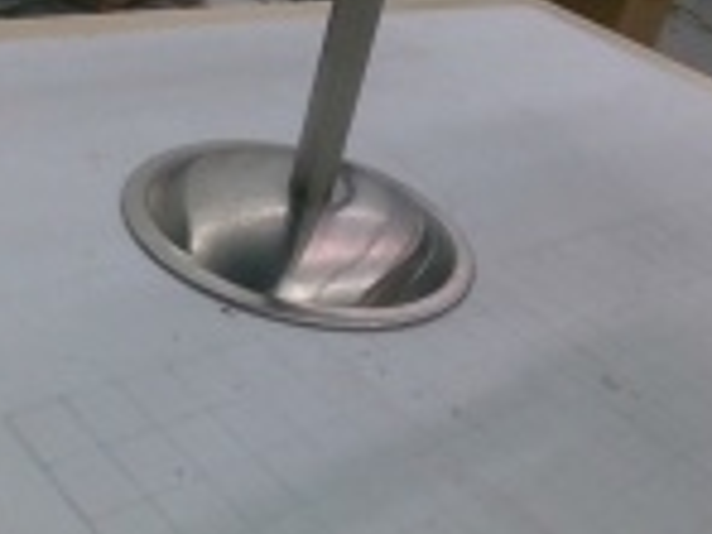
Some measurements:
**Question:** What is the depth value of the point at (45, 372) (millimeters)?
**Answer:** 323 millimeters

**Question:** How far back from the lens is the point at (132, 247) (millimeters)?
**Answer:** 399 millimeters

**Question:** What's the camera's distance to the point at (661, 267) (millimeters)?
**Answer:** 500 millimeters

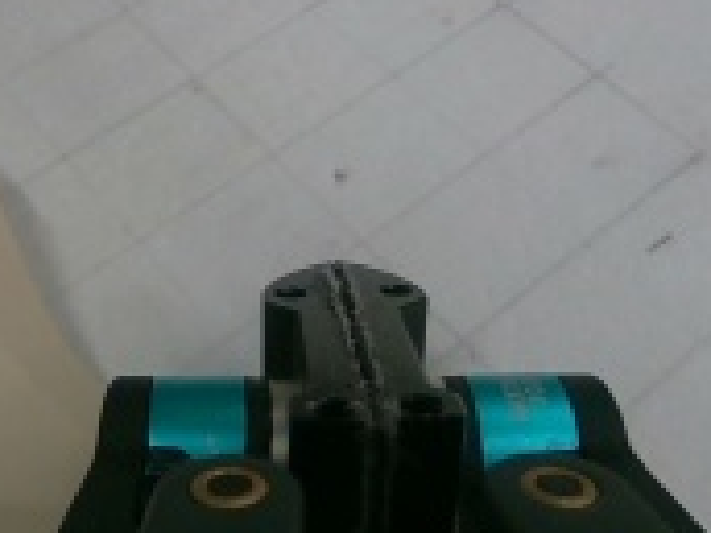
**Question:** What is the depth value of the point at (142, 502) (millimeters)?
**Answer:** 70 millimeters

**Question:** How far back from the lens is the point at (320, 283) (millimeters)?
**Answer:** 92 millimeters

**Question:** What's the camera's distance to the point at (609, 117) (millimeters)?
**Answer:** 140 millimeters

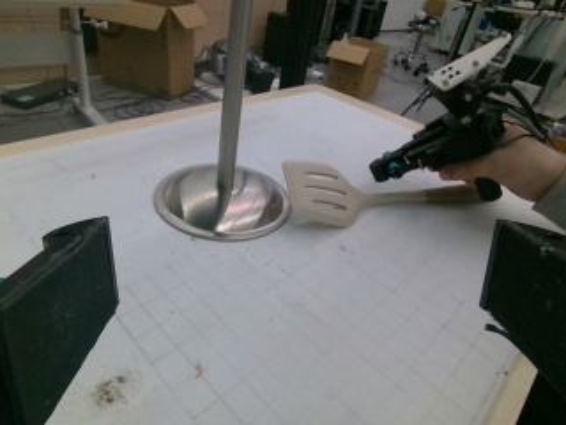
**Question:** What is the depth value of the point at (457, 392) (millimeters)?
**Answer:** 275 millimeters

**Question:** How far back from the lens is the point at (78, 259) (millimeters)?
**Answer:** 68 millimeters

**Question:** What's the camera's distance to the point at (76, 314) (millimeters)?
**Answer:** 67 millimeters

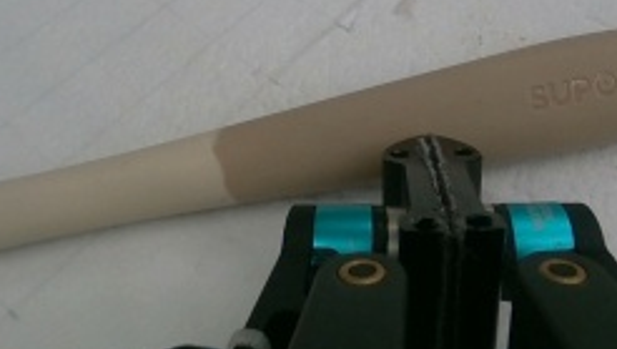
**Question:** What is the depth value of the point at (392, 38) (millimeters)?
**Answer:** 136 millimeters

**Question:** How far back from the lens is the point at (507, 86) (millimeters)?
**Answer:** 95 millimeters

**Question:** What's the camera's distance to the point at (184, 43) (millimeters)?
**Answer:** 141 millimeters

